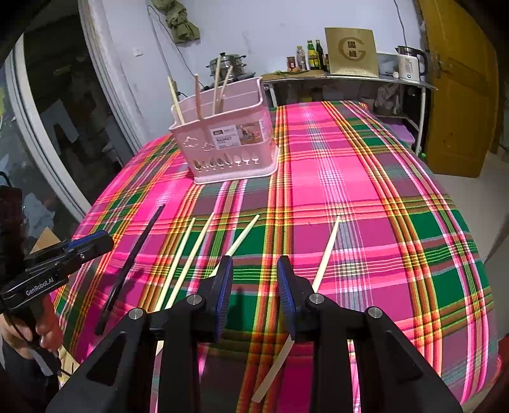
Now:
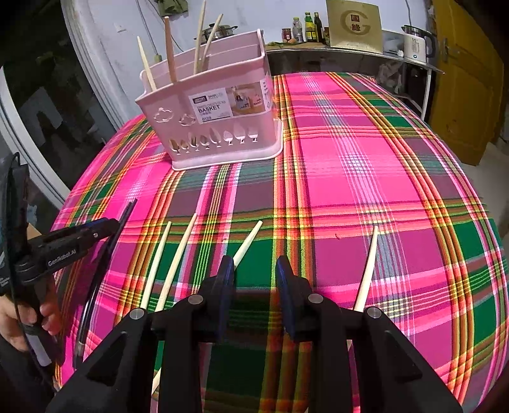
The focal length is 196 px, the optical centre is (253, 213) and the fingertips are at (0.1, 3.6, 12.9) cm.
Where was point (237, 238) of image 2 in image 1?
[242, 226]
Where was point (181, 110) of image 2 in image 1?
[204, 139]
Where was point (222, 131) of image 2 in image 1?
[233, 155]
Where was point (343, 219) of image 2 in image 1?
[315, 212]
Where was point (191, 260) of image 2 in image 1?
[209, 241]
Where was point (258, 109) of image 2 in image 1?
[258, 140]
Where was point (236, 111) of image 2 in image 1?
[243, 141]
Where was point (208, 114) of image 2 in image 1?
[223, 143]
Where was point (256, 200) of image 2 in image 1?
[256, 203]
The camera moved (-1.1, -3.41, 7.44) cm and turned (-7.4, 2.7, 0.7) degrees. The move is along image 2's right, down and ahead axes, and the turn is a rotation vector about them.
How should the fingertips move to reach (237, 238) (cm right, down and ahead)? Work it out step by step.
Match in image 1: (242, 226)
Lens distortion: small
Without the rotation = (242, 226) rotated by (7.4, -2.7, -0.7) degrees = (233, 201)
Parallax in y = 201 - 238 = -37 px
Pixels from centre = 201 - 213 = -12 px
Depth = (focal length * move down - pixels from centre * move ahead) / parallax = (196 * (-3.41) - (-12) * 7.44) / (-37) = (-668.36 - (-89.28)) / (-37) = -579.08 / (-37) = 15.7 cm
Right of the camera = (x - centre x) * depth / focal length = (237 - 253) * 15.7 / 196 = -1.3 cm
Down from the camera = (y - centre y) * depth / focal length = (238 - 213) * 15.7 / 196 = 2.0 cm
Offset = (right, down, depth) - fingertips = (-1.3, 2.0, 15.7) - (0.1, 3.6, 12.9) = (-1.4, -1.6, 2.8) cm
Is that point where the fingertips would close? no
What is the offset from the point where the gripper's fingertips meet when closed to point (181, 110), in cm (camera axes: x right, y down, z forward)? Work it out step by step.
Match in image 1: (204, 139)
Lens distortion: too large to triangulate
Depth by eye ~ 17.2 cm
Right of the camera ~ -7.4 cm
Down from the camera ~ -10.6 cm
Offset = (right, down, depth) - fingertips = (-7.4, -10.6, 17.2) - (0.1, 3.6, 12.9) = (-7.5, -14.2, 4.3) cm
Is that point where the fingertips would close? no
